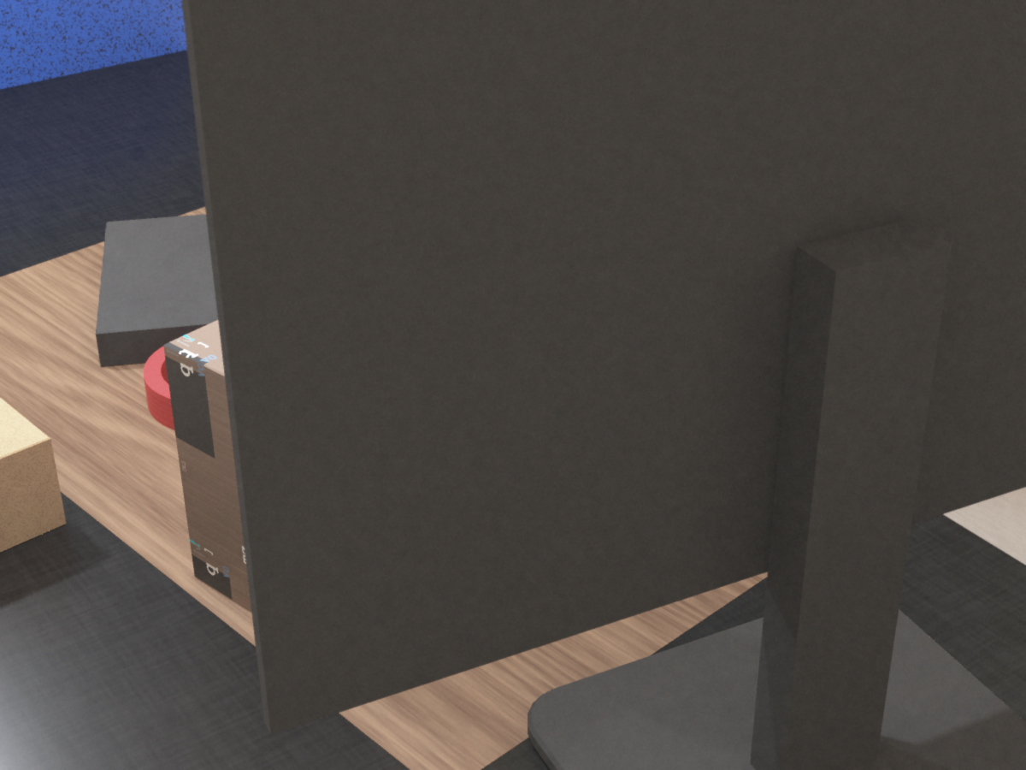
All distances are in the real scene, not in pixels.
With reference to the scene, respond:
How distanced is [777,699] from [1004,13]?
0.310 meters

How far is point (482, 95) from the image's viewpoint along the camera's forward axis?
0.526m

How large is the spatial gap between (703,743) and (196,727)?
0.251 m

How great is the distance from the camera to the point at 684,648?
32.54 inches

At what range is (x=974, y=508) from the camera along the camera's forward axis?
2129 mm

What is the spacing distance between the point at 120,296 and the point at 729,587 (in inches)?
19.83

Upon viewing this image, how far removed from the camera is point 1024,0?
0.614 meters

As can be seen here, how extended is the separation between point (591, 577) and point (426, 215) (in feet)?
0.616

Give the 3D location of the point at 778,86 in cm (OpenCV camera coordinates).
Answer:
(9.7, -10.8, 58.0)

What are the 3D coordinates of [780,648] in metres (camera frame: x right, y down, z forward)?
(0.118, 0.116, 0.703)

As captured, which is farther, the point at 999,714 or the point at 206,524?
the point at 206,524

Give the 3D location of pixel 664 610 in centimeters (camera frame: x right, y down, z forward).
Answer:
(8.3, 12.3, 87.0)

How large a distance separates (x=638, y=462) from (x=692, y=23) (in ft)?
0.581

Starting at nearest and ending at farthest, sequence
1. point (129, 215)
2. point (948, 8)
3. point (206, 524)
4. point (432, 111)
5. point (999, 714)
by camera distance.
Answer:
point (432, 111) < point (948, 8) < point (999, 714) < point (206, 524) < point (129, 215)

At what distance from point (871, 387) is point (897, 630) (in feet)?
0.807

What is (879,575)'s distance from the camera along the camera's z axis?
0.693 meters

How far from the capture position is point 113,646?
2.781 feet

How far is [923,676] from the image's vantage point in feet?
2.647

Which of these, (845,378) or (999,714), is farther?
(999,714)

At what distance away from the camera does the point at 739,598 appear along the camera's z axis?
879 millimetres

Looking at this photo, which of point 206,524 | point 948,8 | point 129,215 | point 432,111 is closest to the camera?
point 432,111

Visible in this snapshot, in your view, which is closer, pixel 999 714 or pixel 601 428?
pixel 601 428

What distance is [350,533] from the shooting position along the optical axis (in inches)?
23.05
